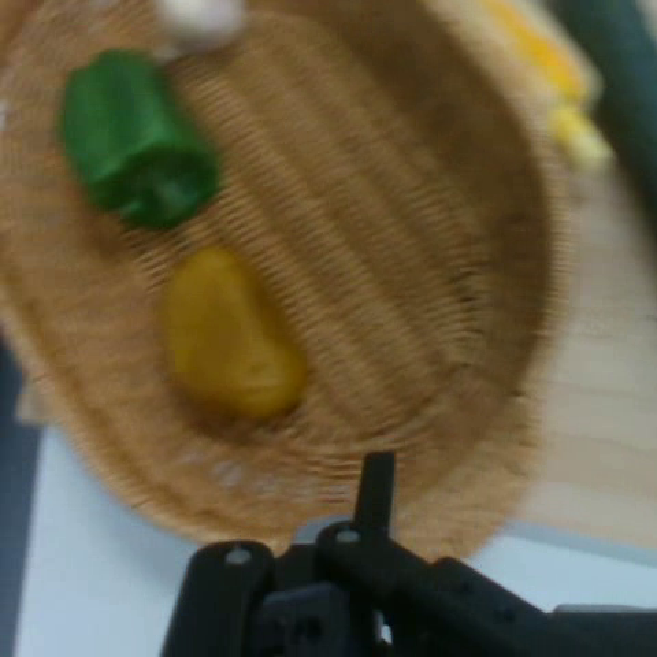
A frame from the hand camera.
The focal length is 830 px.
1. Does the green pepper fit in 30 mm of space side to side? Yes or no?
No
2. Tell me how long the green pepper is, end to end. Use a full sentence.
The length of the green pepper is about 91 mm.
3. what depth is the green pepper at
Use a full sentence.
The green pepper has a depth from the camera of 408 mm.
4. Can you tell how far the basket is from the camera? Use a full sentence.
The distance from the camera to the basket comes out to 424 mm.
